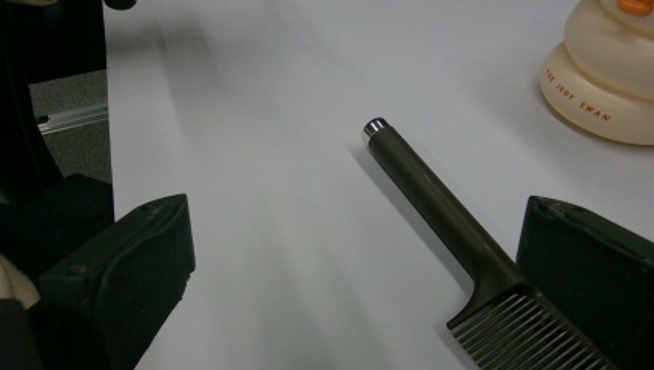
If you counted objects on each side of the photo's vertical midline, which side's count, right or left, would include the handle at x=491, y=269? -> right
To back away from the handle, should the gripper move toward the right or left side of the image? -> left
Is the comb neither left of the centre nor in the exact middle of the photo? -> yes
